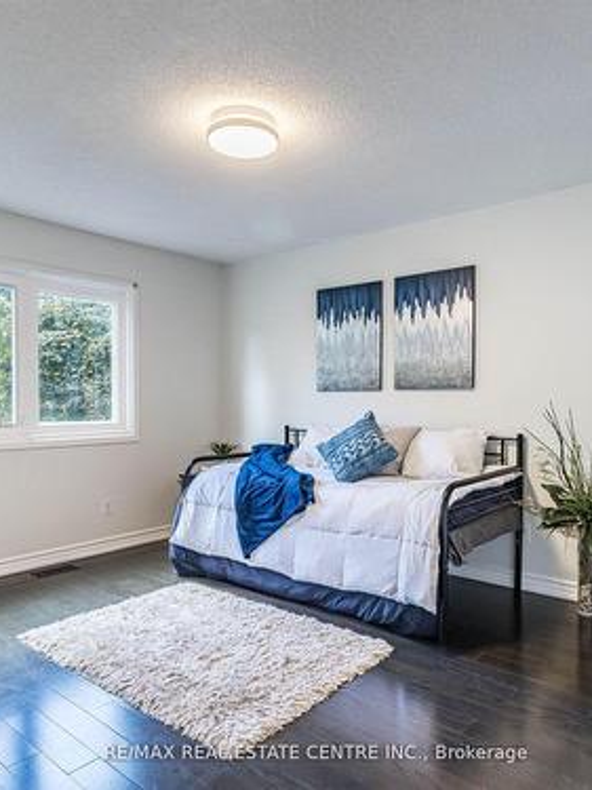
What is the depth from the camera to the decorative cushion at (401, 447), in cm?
376.0
